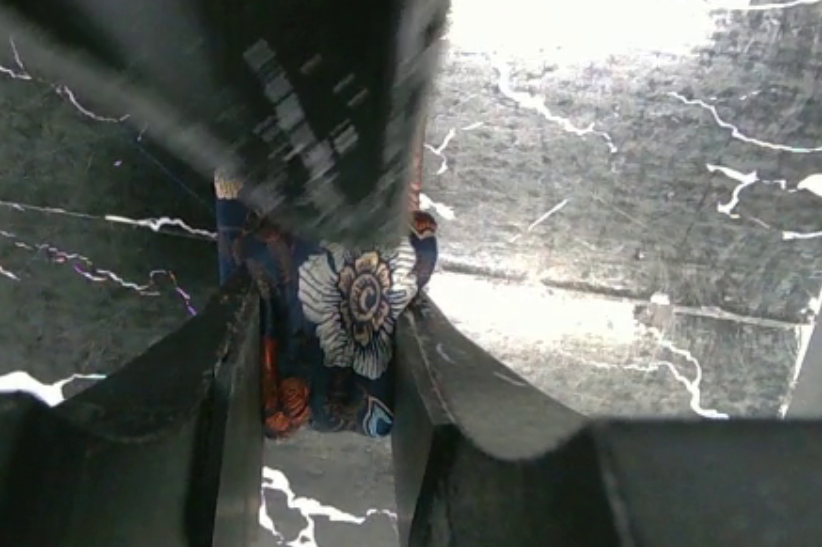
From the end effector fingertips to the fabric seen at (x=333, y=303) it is 3.2cm.
